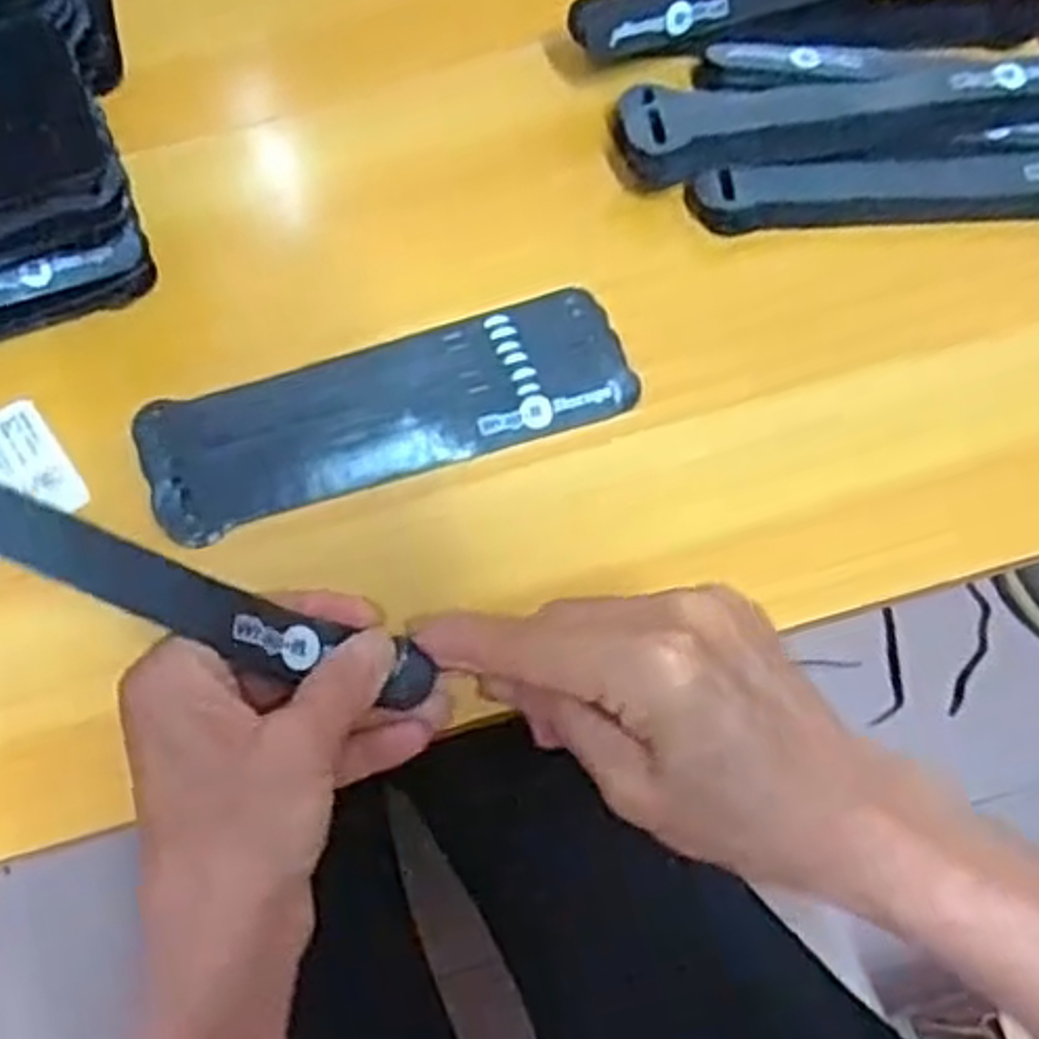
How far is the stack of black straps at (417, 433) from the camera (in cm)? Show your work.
Edges: (146, 484), (616, 337)
Real span ≈ 20.5 cm
Apparent span = sqrt((616 - 146)^2 + (484 - 337)^2) = 492 px
Focal length ≈ 1170 px
Depth = focal length * real span / apparent span = 1170 * 20.5 / 492 = 48.8 cm
